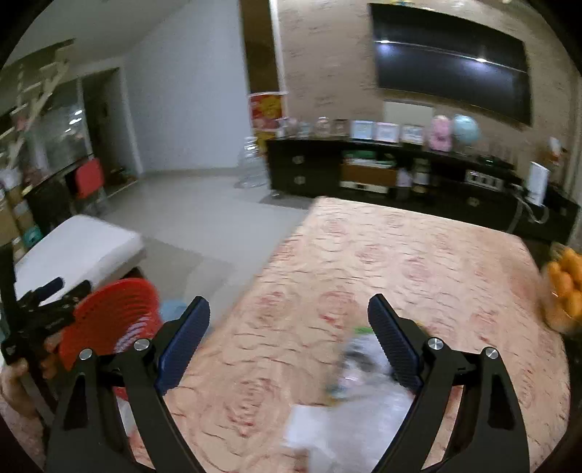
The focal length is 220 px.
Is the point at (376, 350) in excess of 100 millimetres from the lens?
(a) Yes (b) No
a
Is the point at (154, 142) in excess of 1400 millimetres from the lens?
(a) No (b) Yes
b
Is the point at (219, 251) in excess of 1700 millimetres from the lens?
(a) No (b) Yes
a
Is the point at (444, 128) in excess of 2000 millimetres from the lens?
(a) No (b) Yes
a
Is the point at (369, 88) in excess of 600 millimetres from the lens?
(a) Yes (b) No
a
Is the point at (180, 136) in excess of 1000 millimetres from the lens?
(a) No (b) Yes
b
